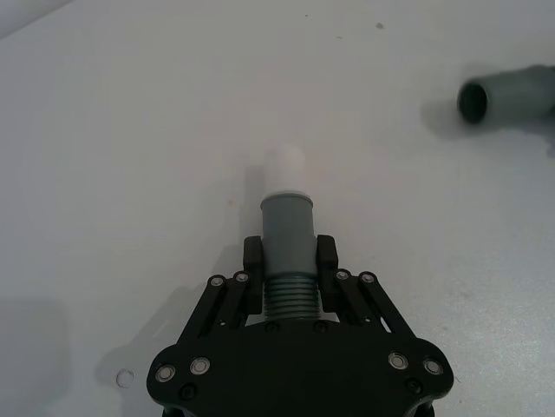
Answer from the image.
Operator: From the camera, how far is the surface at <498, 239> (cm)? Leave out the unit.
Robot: 18.9
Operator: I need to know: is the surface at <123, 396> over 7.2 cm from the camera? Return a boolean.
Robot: True
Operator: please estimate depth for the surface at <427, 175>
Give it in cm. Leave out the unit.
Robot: 20.0
